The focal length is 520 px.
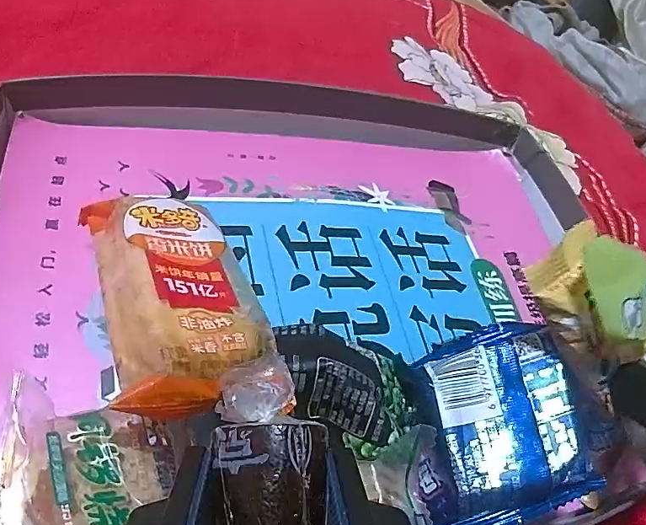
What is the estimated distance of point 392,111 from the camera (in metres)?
0.28

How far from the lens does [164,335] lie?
0.431 ft

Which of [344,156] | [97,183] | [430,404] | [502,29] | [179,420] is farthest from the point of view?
[502,29]

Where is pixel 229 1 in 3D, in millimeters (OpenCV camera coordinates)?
(-71, -218, 387)

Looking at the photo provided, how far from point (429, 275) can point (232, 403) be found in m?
0.14

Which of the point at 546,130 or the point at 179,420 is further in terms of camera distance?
the point at 546,130

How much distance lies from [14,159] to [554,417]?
0.774 feet

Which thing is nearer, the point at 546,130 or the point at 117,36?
the point at 117,36

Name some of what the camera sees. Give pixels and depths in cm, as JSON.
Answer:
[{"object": "green-lettered cake pack", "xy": [93, 495], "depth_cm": 10.8}, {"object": "orange rice-cracker pack", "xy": [171, 301], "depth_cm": 14.1}, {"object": "black pea pack", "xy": [344, 389], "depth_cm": 14.6}, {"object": "dark brown wrapped snack", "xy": [272, 486], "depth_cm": 10.6}, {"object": "blue pack", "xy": [512, 427], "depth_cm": 15.1}]

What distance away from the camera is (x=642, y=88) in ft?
3.94

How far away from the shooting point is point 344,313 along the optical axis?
8.12 inches

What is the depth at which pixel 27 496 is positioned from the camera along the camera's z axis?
104mm

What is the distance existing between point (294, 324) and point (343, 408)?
56 mm

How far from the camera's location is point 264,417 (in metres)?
0.11

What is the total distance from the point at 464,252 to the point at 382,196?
0.05 metres

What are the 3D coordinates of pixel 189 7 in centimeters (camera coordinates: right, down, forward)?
(-9.8, -20.2, 36.2)

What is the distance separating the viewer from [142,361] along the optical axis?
126 millimetres

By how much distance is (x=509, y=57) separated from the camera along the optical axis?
0.51 m
